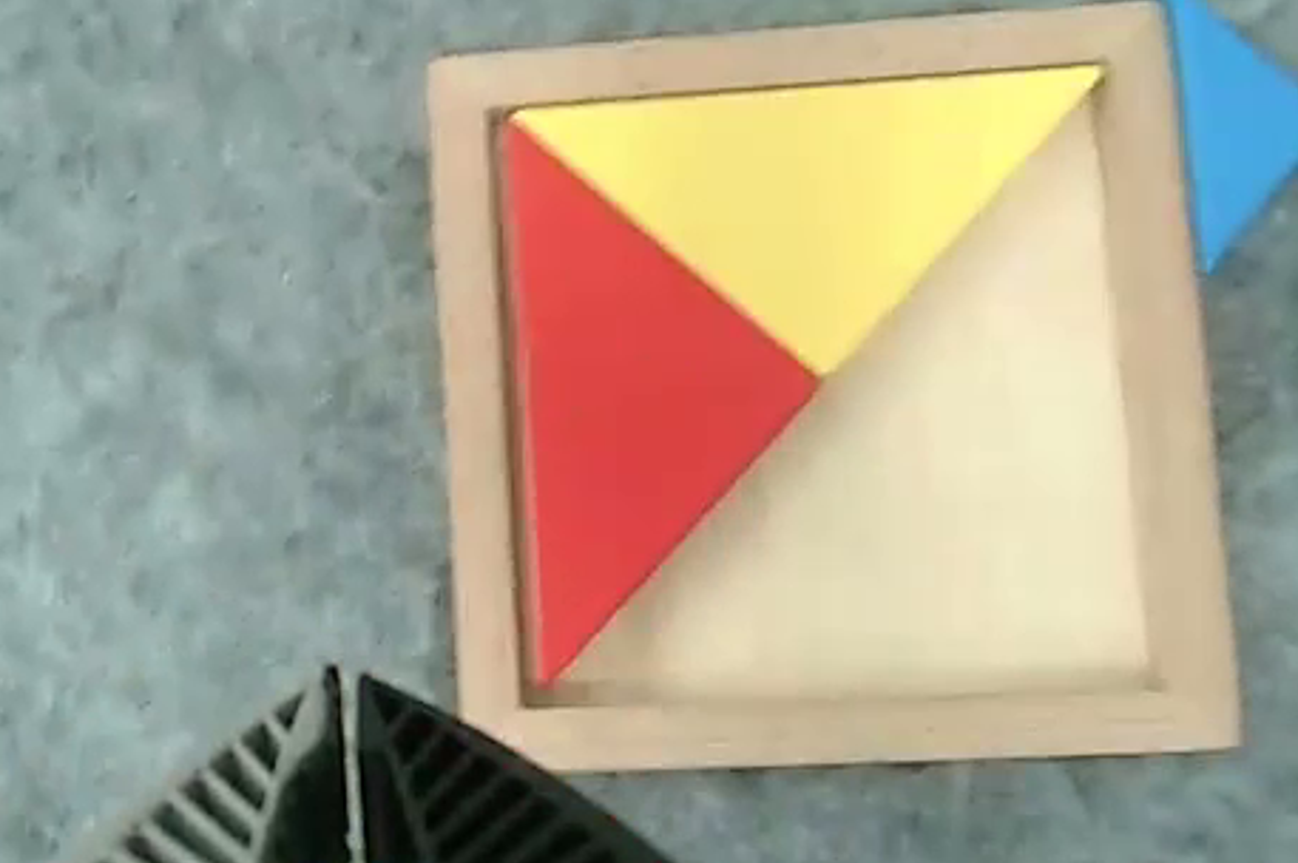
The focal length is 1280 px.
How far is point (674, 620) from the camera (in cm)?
20.0
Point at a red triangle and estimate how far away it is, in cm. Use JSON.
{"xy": [640, 404], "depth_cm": 20.0}
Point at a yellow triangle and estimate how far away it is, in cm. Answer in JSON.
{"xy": [808, 171], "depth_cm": 20.1}
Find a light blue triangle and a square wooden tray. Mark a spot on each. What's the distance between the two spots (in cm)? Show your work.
Light blue triangle: pixel (1234, 103), depth ~ 19.6 cm
Square wooden tray: pixel (1177, 432), depth ~ 19.3 cm
Gap across the image ~ 5.2 cm
Depth gap = 19.6 - 19.3 = 0.3 cm
Straight-line distance = sqrt(gap across the image**2 + depth gap**2) = sqrt(5.2**2 + 0.3**2) = 5.2 cm
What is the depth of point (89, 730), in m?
0.212
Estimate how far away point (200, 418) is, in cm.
21.3
